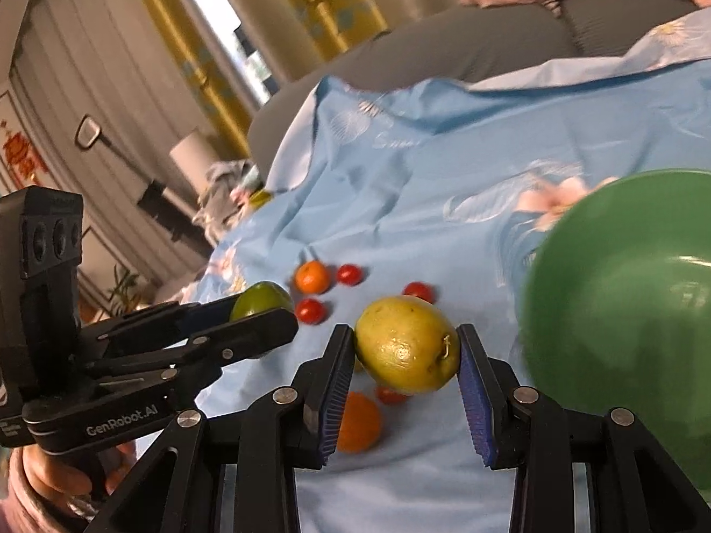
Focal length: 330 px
Query: Depth check: which is nearer the camera, the light blue flower-printed cloth or the green bowl?
Result: the green bowl
Query: What would you say the width of the yellow-green fruit located at (407, 343) is? Use m. Round it.
Result: around 0.03 meters
Query: Where along the depth axis is the yellow-green fruit located at (407, 343), counting from the camera? Use m. Round it.
Result: around 0.10 meters
Query: Compute the norm of the vector from the light blue flower-printed cloth located at (407, 186) to the green bowl located at (679, 297). Use m. Round it.
Result: around 0.37 meters
Query: Find the depth of the red tomato located at (308, 310). Use m. Round it.
Result: around 0.34 meters
